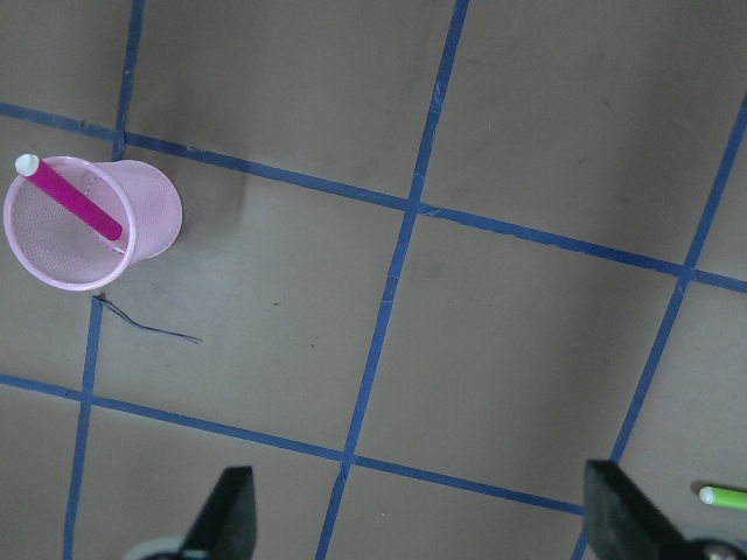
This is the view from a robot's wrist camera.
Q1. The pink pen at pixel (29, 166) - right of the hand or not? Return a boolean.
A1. False

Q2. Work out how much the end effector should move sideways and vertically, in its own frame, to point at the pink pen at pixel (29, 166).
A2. Left by 22.7 cm, then up by 10.8 cm

